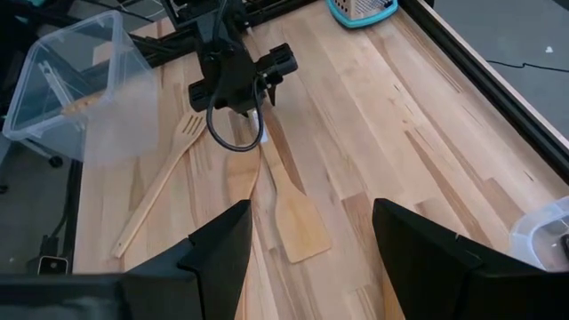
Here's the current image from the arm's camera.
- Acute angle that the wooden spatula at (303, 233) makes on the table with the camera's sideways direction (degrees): 70
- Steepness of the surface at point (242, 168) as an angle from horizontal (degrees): 1
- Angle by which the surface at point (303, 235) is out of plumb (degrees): 90
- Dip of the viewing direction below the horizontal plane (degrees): 58
